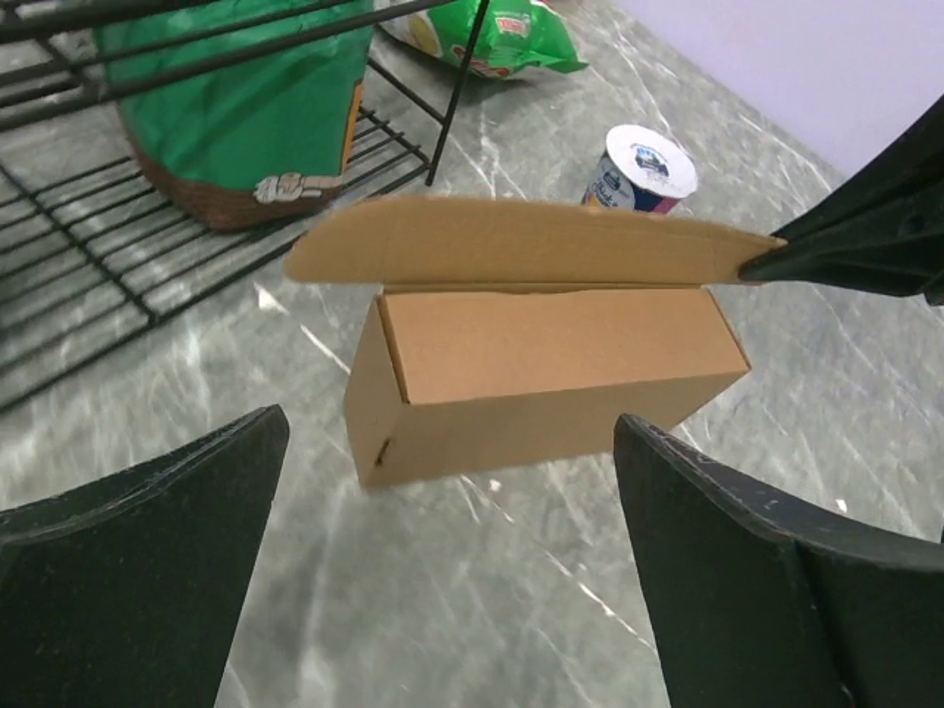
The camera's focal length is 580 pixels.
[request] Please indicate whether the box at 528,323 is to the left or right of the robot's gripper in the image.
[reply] Right.
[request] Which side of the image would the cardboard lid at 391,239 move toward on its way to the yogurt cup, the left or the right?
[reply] Right.
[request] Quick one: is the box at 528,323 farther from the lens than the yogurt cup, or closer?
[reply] Closer.
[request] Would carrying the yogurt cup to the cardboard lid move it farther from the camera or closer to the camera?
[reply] Closer.
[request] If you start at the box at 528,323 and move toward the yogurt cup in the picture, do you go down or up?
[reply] Up.
